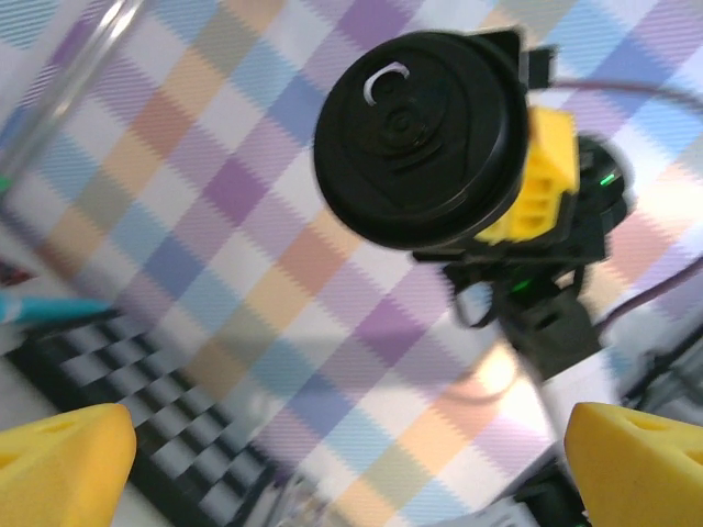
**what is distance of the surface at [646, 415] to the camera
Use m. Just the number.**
0.082

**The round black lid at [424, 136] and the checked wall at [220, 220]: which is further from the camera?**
checked wall

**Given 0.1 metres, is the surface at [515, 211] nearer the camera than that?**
No.

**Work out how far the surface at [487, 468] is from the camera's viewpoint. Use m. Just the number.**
0.702

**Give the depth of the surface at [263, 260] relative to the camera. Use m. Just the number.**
0.730

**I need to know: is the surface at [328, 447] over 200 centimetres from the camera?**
No.

